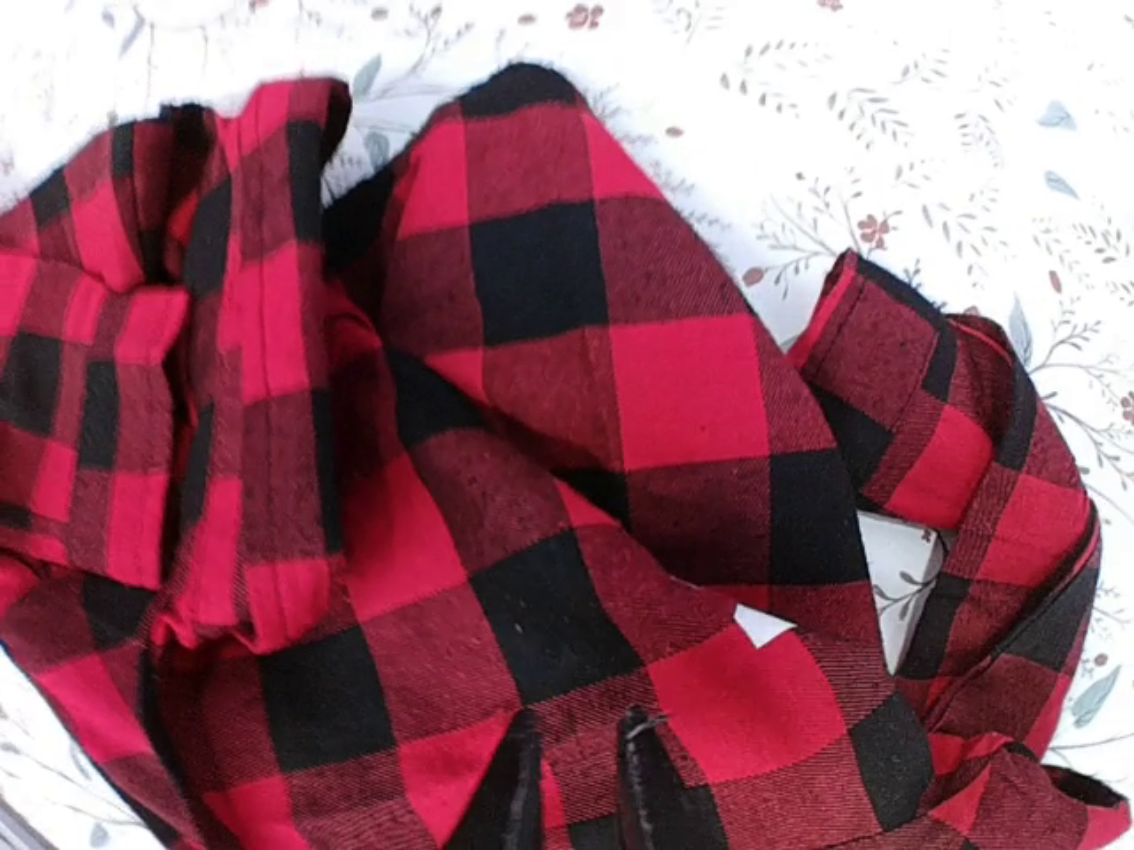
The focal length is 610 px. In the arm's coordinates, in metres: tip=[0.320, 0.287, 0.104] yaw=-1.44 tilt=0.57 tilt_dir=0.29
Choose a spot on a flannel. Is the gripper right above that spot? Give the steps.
Flannel: pixel (427, 500)
Where the gripper would land: (597, 660)
Gap right in the picture ~ -0.046 m
Gap up in the picture ~ 0.039 m
Picture right, in the arm's axes = (cos(yaw), sin(yaw)) = (cos(-1.44), sin(-1.44)) = (0.130, -0.991)
Picture up, in the arm's axes = (-sin(yaw), cos(yaw)) = (0.991, 0.130)
Move = gap right * picture right + gap up * picture up = -0.046 * (0.130, -0.991) + 0.039 * (0.991, 0.130) = (0.033, 0.051) m
Goal = tip + move = (0.320, 0.287) + (0.033, 0.051) = (0.353, 0.338) m
Distance to move = sqrt(0.033**2 + 0.051**2) = 0.061 m
Lined up (within 0.02 m)? 0.061 >= 0.02, so no
